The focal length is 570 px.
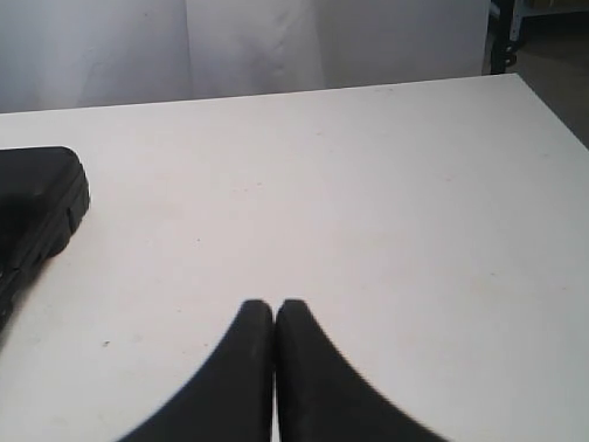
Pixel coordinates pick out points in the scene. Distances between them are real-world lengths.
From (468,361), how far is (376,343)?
5.2 centimetres

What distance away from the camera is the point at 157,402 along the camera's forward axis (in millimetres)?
326

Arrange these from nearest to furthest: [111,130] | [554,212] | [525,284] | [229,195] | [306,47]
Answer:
[525,284] → [554,212] → [229,195] → [111,130] → [306,47]

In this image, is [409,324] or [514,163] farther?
[514,163]

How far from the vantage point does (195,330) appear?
14.59 inches

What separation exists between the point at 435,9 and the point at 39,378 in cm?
67.2

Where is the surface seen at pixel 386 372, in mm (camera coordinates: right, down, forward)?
(53, 87, 337)

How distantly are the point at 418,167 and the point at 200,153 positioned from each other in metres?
0.21

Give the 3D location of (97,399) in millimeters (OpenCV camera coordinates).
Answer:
(-114, 103, 330)

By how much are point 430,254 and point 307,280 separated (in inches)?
3.61

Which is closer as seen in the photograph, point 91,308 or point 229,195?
point 91,308

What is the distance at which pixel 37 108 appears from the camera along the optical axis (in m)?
0.80

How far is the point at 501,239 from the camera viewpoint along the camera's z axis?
1.414 ft

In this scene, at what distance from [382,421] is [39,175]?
42.1cm

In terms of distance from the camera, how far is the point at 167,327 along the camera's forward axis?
1.226ft

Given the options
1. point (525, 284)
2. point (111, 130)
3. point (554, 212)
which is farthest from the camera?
point (111, 130)

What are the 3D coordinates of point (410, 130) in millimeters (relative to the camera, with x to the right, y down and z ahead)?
(115, -90, 580)

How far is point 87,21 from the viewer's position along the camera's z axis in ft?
2.44

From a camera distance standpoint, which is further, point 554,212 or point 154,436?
point 554,212

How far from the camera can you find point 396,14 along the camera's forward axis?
77.5 cm

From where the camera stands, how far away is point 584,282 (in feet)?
1.28

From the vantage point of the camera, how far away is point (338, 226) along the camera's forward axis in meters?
0.46

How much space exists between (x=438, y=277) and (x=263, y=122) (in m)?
0.29
